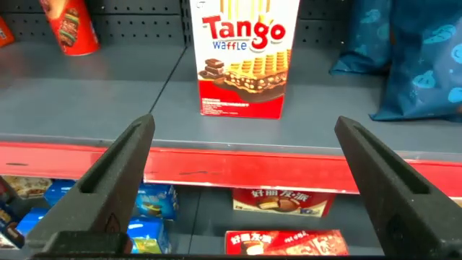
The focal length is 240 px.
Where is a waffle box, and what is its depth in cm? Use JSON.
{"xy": [244, 58], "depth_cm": 26.8}
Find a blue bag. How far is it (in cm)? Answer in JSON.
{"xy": [418, 58], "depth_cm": 25.6}
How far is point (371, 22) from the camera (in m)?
0.339
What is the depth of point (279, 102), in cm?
28.8
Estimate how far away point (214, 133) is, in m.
0.276
